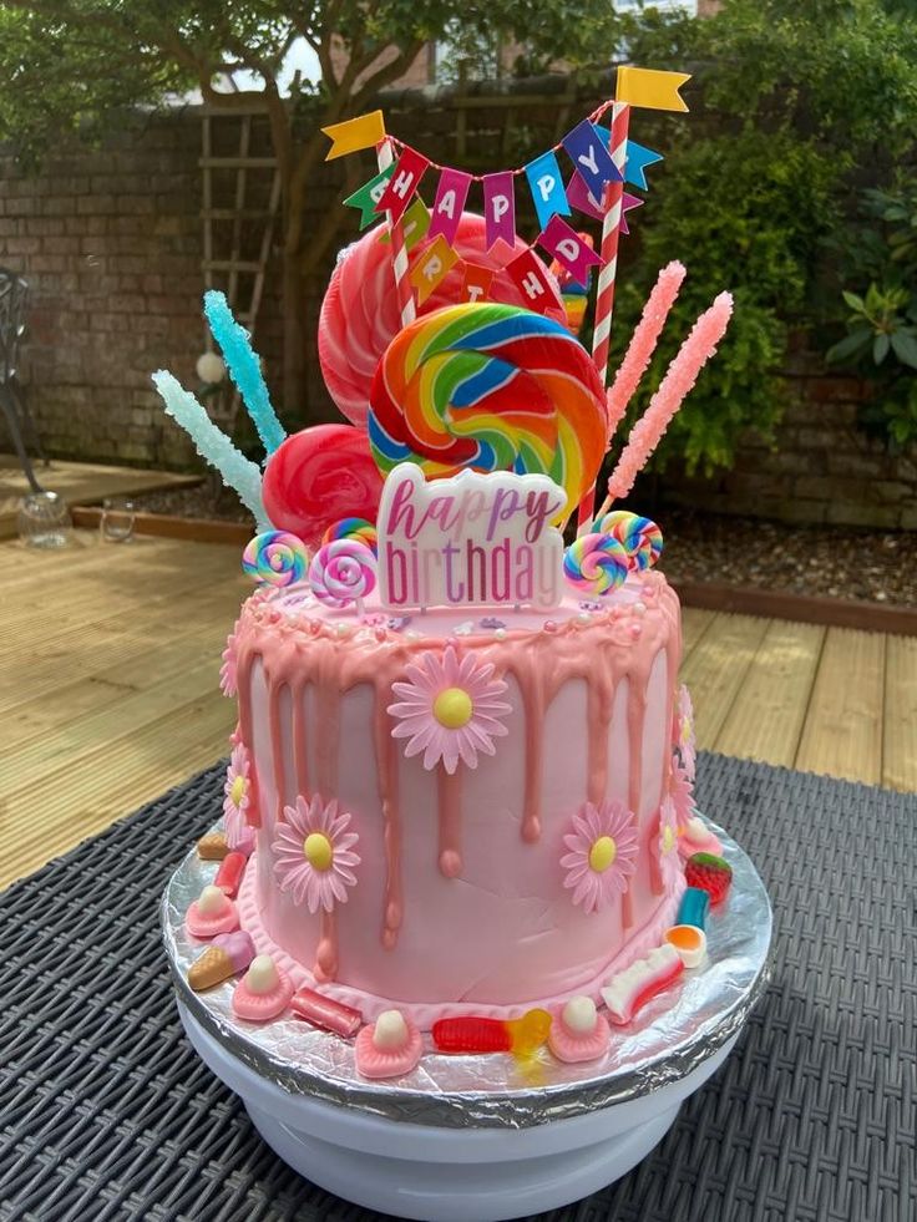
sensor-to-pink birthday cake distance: 56 cm
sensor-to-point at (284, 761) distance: 61 cm
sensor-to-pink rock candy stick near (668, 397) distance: 66 cm
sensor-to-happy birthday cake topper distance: 58 cm
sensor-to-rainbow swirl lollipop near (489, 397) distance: 59 cm
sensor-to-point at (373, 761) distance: 58 cm
